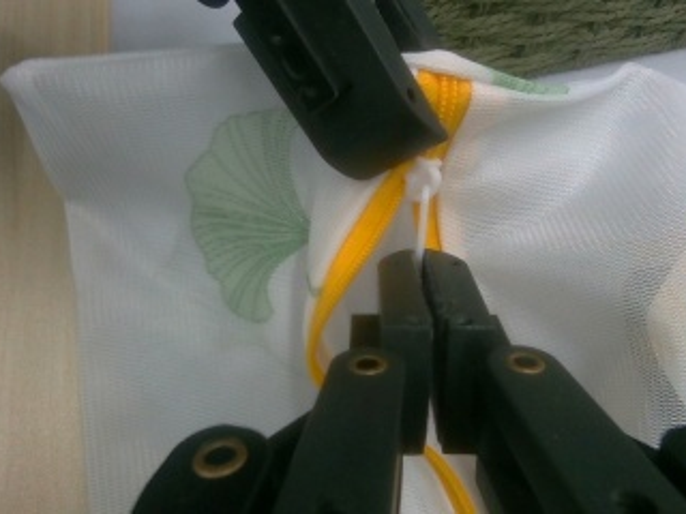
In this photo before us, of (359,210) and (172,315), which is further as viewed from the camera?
(172,315)

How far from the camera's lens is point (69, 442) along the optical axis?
5.98 inches

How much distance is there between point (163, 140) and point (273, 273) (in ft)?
0.167

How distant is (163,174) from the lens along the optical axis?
0.144m

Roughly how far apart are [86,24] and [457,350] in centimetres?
23.5

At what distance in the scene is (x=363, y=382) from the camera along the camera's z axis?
0.064 meters

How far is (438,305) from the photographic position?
0.079 metres

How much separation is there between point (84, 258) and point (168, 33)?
0.363 feet

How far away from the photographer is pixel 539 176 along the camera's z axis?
10.2 centimetres

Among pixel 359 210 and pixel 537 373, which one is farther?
pixel 359 210

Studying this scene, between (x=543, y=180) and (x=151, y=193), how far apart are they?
11.7 centimetres

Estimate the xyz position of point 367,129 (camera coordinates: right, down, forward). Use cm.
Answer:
(0.5, -2.3, 8.4)

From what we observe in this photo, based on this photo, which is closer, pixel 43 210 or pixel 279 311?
pixel 279 311

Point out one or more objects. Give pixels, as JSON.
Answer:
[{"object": "yellow zipper", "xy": [356, 251]}]

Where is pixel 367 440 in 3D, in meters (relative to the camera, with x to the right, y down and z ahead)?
(0.003, 0.022, 0.055)

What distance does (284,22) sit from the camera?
7.8cm

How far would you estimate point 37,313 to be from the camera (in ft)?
0.556

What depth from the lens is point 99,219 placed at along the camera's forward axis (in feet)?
0.555
